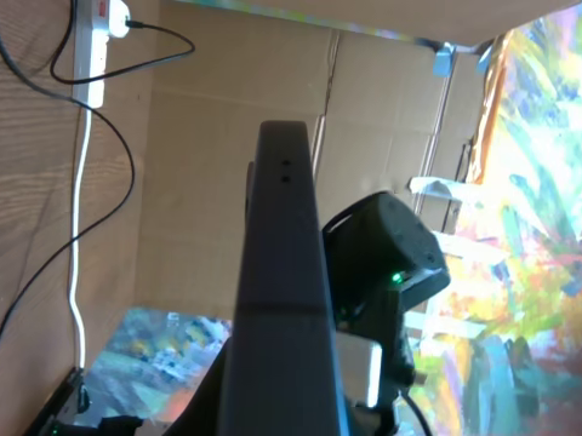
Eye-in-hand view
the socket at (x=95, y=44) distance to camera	53.0 cm
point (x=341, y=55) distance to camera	98.9 cm
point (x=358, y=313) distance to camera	25.2 cm
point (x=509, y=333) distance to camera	123.3 cm
